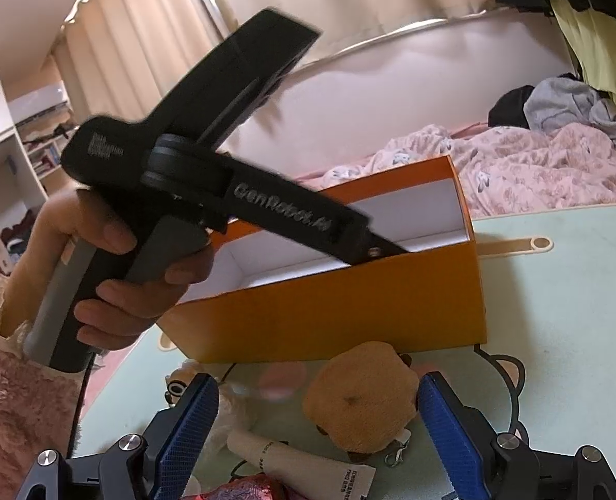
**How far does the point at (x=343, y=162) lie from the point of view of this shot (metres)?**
About 1.615 metres.

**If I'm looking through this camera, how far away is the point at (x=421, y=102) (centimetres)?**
I'd say 128.3 centimetres.

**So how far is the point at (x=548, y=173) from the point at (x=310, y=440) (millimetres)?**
Close to 773 millimetres.

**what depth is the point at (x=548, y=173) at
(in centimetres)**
Maybe 58.2 centimetres.

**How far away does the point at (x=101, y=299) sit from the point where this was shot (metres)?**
Roughly 0.133 metres from the viewpoint.

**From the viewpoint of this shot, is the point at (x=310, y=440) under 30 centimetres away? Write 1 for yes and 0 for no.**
1

